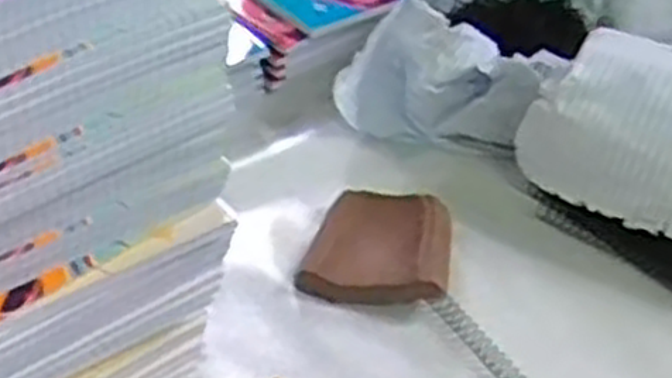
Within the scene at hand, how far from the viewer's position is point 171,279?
20.20 inches

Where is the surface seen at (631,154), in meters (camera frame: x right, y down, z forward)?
(0.180, -0.022, 0.654)

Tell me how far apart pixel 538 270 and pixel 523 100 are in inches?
4.62

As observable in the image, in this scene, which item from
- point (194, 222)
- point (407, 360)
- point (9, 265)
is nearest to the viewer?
point (9, 265)

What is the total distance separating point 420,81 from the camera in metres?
0.745

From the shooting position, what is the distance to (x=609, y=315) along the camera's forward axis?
0.644 meters

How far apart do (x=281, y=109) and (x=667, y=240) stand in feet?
1.039

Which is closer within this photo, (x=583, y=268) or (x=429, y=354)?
(x=429, y=354)

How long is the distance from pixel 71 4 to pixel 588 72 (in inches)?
15.01

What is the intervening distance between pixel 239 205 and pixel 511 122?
199mm

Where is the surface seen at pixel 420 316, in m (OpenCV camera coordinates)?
(0.049, 0.076, 0.624)

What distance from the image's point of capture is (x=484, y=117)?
0.740 m

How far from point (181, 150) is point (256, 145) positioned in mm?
278

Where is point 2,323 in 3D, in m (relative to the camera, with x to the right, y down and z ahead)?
(-0.149, 0.061, 0.444)

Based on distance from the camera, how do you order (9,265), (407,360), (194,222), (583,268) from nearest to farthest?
(9,265)
(194,222)
(407,360)
(583,268)

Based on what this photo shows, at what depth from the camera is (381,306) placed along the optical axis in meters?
0.627

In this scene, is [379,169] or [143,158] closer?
[143,158]

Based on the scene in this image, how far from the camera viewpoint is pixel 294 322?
61.3 centimetres

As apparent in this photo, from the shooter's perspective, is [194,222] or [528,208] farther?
[528,208]

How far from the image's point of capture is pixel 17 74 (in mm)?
400

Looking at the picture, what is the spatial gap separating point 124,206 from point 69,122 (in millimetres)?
63

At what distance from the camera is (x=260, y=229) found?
2.335 ft

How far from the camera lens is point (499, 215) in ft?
2.379
